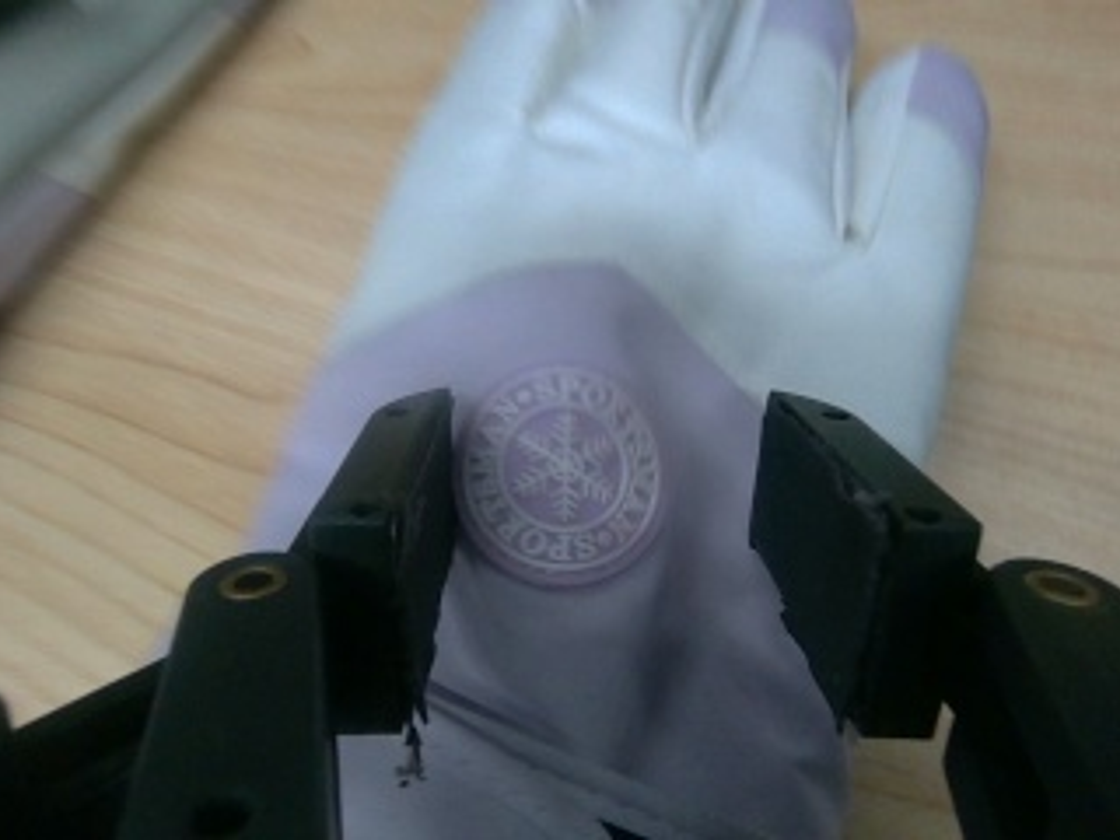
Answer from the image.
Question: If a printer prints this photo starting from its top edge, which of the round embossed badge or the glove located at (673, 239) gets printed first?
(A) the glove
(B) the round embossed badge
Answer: A

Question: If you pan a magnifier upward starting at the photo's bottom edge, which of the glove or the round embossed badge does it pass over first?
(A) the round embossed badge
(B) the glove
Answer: A

